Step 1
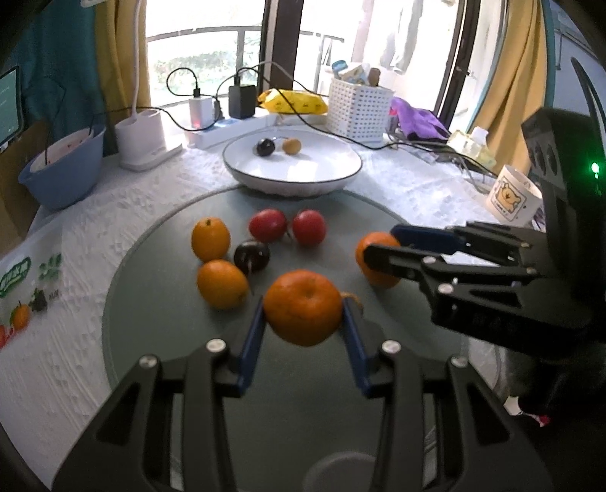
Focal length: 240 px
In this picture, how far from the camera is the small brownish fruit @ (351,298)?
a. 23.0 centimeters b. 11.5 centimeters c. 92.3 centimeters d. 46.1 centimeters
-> b
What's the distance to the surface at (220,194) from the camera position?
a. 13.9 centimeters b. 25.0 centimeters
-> b
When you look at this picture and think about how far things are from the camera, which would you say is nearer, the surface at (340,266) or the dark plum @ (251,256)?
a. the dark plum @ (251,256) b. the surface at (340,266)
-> a
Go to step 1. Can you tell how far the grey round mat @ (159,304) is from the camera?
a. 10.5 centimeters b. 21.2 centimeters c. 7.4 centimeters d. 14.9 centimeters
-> d
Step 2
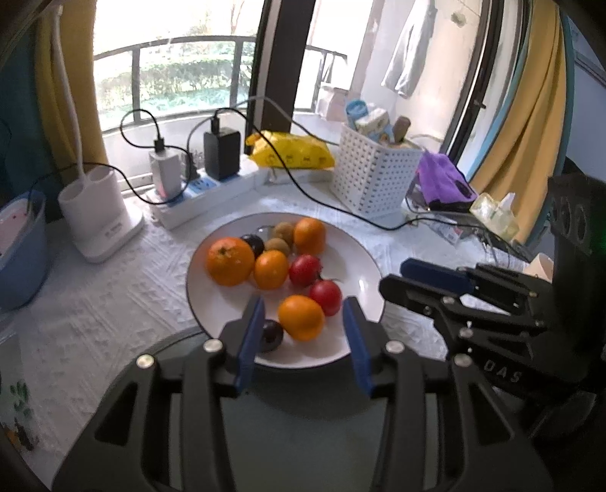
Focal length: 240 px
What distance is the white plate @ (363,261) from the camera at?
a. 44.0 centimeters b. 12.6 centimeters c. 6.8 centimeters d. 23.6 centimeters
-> d
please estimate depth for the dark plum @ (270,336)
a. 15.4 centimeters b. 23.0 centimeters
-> a
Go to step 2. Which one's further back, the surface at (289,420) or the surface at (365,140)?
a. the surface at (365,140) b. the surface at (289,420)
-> a
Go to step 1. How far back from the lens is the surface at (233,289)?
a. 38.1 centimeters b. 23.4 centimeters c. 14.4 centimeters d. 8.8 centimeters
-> c
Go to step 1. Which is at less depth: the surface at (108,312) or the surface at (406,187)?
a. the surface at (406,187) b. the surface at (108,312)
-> b
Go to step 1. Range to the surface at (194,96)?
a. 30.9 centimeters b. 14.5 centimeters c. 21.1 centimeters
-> a
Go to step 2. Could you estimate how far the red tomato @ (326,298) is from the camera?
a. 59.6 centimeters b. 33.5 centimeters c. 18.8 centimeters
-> c
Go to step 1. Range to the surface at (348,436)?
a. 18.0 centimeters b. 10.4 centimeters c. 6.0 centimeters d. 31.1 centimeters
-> b
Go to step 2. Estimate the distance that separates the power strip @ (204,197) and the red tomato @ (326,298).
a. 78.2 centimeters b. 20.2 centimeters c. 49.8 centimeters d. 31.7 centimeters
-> b
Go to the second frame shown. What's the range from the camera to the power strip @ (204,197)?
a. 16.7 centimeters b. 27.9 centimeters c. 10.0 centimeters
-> b
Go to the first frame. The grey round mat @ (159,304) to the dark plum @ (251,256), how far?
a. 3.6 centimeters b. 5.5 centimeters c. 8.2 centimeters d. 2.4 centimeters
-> c
